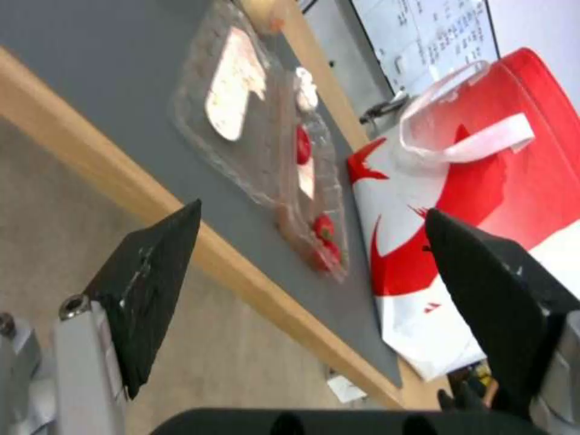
does the spot at pixel (29,222) sit closer to the lens than the spot at pixel (414,353) does
Return a boolean. False
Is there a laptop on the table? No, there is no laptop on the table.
Report the depth value at the takeout bag located at (483,182). Report lengths in cm. Approx. 33.9 centimetres.
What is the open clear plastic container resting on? The grey tabletop with a wooden edge.
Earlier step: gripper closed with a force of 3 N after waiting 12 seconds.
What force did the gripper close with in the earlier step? 3 N
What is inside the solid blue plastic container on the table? The container is clear, not blue; it holds small red items.
Give the depth of the spot at pixel (93,175) relative to the camera. Report lengths in cm. Approx. 14.4 centimetres.
